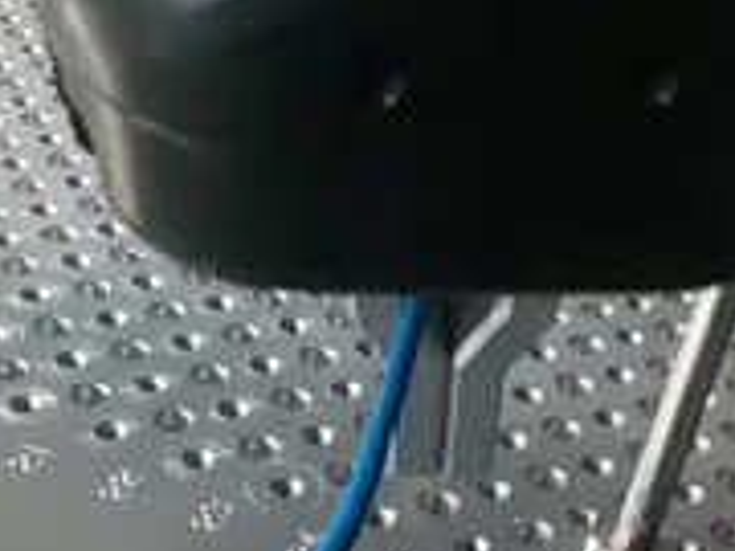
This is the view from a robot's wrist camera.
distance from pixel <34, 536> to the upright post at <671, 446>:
120 mm.
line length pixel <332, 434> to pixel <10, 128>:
169 mm.
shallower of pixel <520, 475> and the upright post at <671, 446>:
The upright post at <671, 446>.
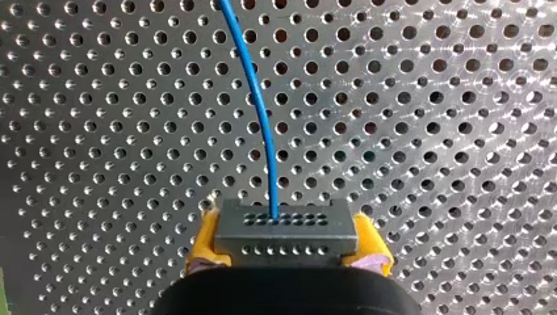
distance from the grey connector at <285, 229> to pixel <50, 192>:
261 mm.
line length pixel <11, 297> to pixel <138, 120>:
211 mm.
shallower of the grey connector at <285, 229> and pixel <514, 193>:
The grey connector at <285, 229>.
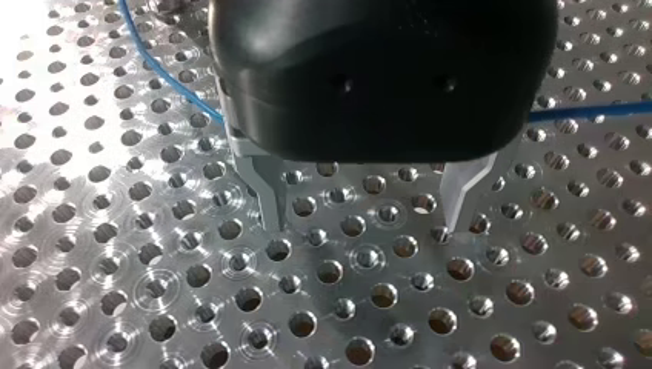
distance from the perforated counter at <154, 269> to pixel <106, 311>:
20 mm.
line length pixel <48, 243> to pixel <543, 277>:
175 mm.
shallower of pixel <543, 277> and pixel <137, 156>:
Pixel <543, 277>.
